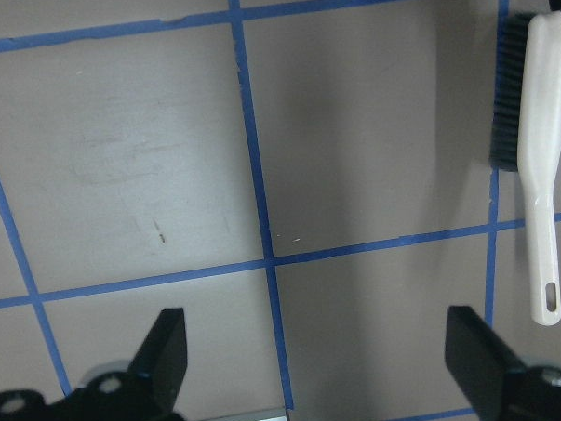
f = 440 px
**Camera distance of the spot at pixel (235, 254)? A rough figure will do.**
444 mm.

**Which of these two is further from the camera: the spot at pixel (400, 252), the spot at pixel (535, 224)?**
The spot at pixel (400, 252) is further away.

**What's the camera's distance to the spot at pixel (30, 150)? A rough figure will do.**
It's about 394 mm away.

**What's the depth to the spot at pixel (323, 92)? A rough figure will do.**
It's about 399 mm away.

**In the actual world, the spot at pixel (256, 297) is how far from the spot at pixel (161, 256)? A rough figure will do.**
Looks like 107 mm.

